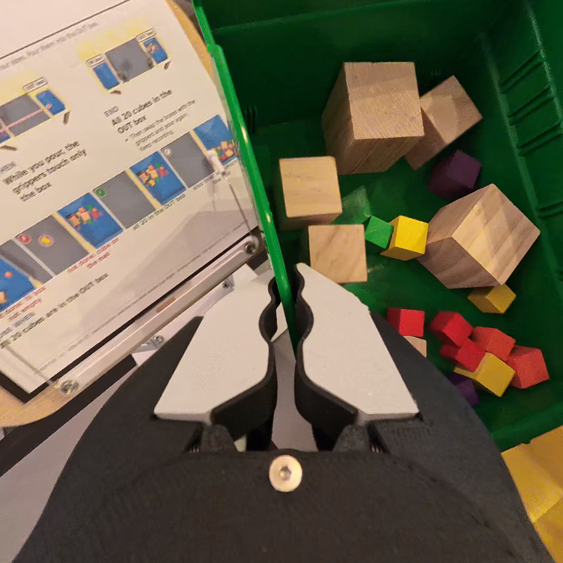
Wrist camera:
- Which one is less deep in the scene, pixel column 183, row 2 or pixel column 443, row 513?
- Pixel column 443, row 513.
- Which is the more distant of pixel column 228, row 369 and pixel column 515, row 386?
- Pixel column 515, row 386.
- Hey, which is nearer the camera, pixel column 412, row 324 or pixel column 156, row 302?
- Pixel column 412, row 324.
- How far is pixel column 142, row 59 from me, looking through this camera? (Unit: centimeters)
- 22.1 centimetres.
- Pixel column 515, row 386 and pixel column 142, row 59: distance? (Unit: centimeters)
- 39.3 centimetres.
